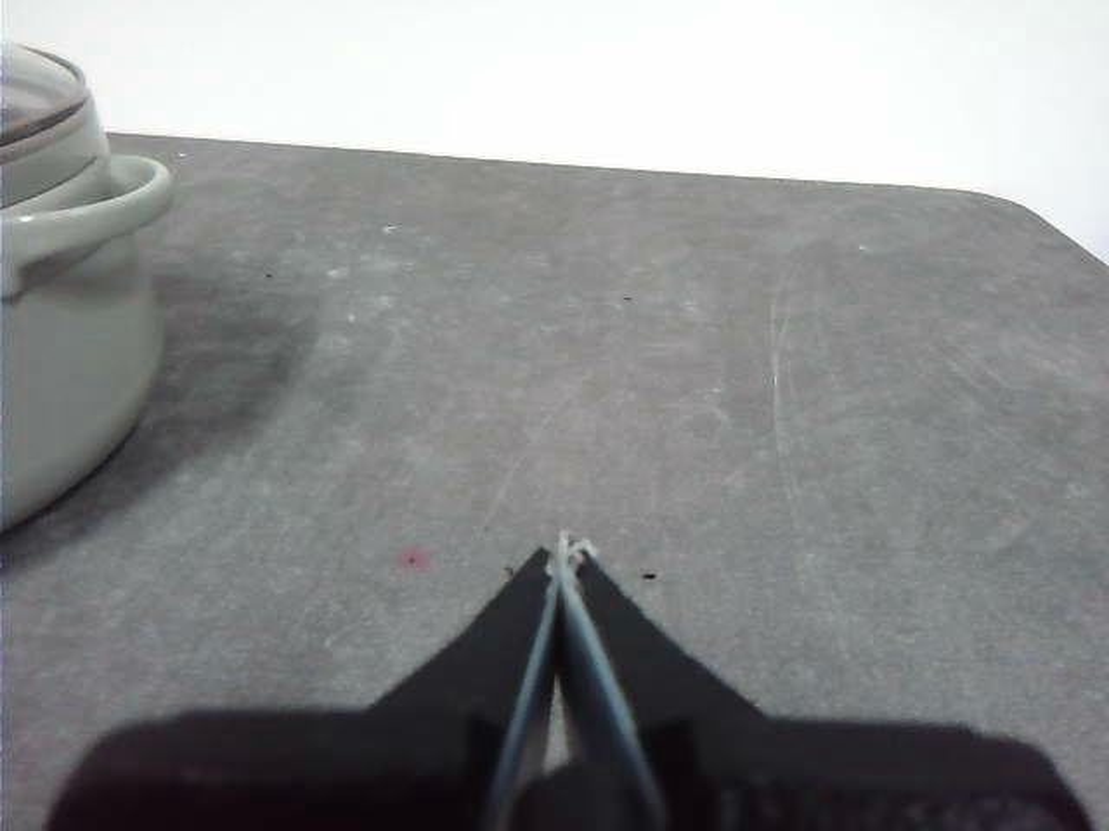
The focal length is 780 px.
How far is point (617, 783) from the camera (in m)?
0.083
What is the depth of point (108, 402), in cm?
29.1
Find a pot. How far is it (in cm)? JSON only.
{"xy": [59, 328], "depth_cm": 26.1}
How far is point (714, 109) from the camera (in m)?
0.685
